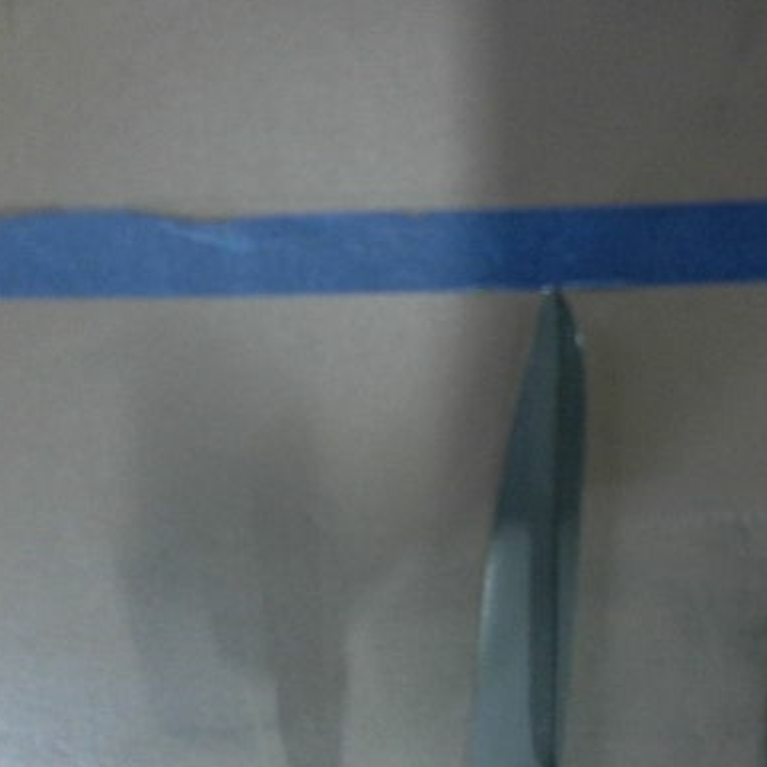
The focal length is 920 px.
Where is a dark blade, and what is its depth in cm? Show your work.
Location: (526, 612)
Endpoints: (483, 603), (570, 610)
Apparent span = sqrt((570 - 483)^2 + (610 - 603)^2) = 87 px
True span: about 1.3 cm
Depth = focal length * true span / apparent span = 920 * 1.3 / 87 = 13.7 cm
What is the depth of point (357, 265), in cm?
11.4
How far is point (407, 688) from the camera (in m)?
0.144
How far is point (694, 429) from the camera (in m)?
0.124
